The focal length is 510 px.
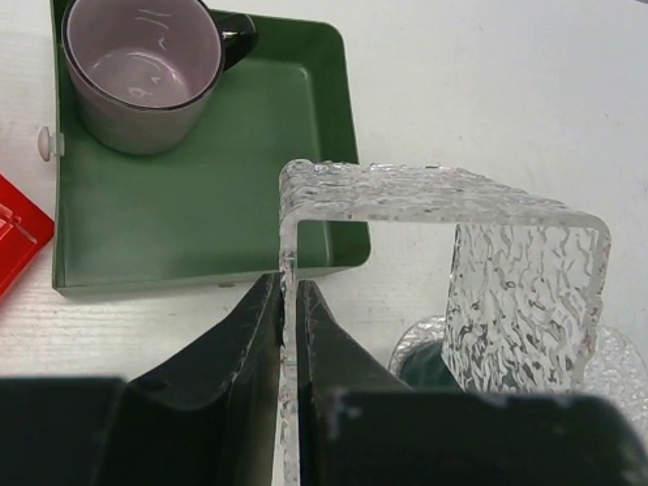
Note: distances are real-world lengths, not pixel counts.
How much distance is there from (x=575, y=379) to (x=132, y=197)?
297mm

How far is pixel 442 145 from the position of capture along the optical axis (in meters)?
0.469

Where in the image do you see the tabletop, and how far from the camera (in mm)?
(544, 84), 542 mm

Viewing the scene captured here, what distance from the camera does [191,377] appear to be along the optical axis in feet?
0.253

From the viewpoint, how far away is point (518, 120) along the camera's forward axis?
1.691ft

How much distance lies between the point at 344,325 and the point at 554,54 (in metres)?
0.392

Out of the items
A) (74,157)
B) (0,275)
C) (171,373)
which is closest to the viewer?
(171,373)

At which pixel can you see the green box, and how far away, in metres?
[219,192], 0.373 metres

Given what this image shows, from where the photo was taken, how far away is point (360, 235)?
370 mm

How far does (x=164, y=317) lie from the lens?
13.54 inches

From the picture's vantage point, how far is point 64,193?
1.081 feet

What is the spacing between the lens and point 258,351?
0.092m

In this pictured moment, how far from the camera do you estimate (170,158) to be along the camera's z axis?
14.31 inches

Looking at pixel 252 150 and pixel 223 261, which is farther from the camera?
pixel 252 150

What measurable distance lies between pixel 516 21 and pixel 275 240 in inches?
14.72

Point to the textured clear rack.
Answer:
(524,279)

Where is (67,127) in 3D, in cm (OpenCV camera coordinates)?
(-17.4, -7.8, 33.7)

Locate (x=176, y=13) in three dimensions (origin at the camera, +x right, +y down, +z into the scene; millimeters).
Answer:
(-91, -142, 310)

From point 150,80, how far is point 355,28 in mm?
196

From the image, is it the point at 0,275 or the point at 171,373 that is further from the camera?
the point at 0,275
